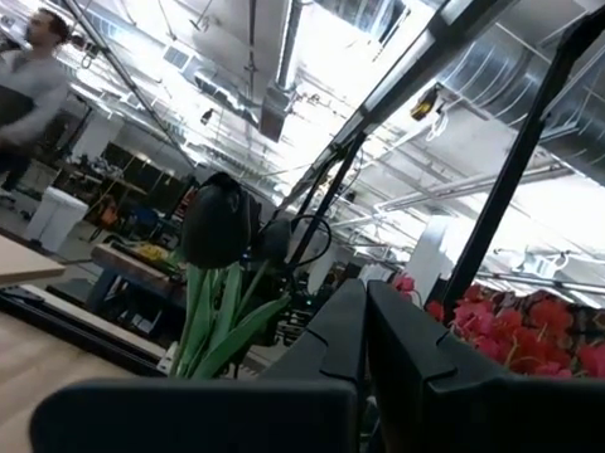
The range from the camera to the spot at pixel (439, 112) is 11.9 feet.
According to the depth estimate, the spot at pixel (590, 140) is 7.8 feet from the camera.
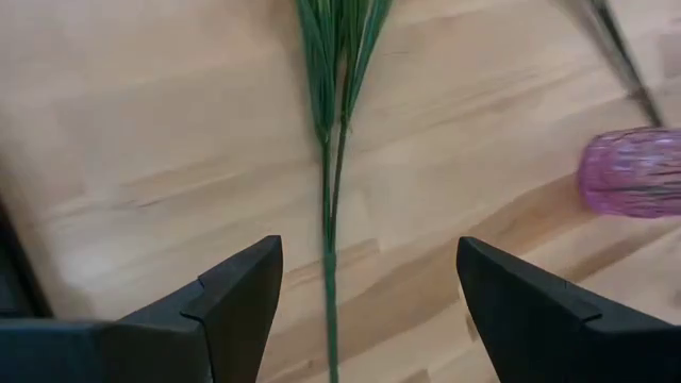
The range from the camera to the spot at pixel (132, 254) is 0.6 feet.
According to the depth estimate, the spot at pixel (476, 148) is 0.8 feet from the camera.
